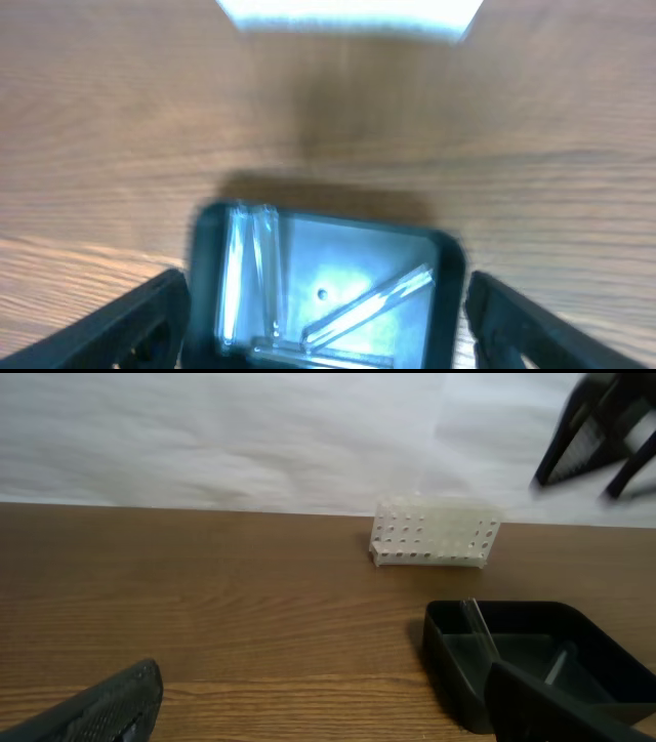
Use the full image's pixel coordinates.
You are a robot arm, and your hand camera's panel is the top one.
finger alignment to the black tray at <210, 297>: Left by 90 mm and down by 120 mm
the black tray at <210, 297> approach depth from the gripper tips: 109 mm
